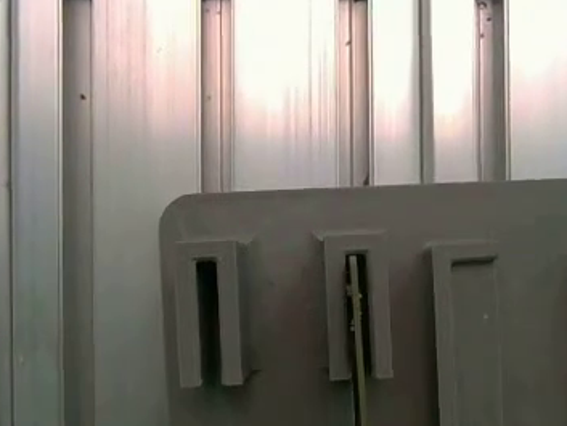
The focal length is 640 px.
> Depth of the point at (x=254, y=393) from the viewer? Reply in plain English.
Close to 172 mm.
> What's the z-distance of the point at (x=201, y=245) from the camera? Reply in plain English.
It's roughly 156 mm from the lens.
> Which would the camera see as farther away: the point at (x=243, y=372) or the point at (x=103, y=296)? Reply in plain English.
The point at (x=103, y=296) sits farther back.
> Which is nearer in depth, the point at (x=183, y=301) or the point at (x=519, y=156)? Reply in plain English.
The closer one is the point at (x=183, y=301).
